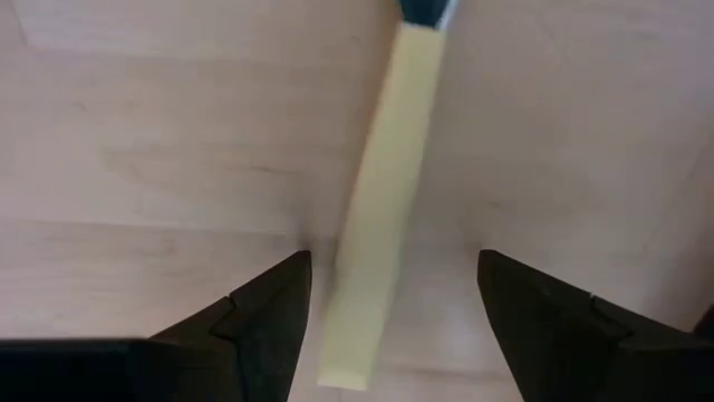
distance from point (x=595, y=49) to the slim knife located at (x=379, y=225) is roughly 7 cm
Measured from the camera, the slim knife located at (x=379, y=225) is 11 cm away.
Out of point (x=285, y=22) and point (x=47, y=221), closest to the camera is point (x=285, y=22).
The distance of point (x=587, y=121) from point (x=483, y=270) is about 5 cm.
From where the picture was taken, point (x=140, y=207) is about 10 cm away.
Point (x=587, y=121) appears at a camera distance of 9 cm.
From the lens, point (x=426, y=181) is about 10 cm away.
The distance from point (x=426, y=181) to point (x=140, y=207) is 8 cm.
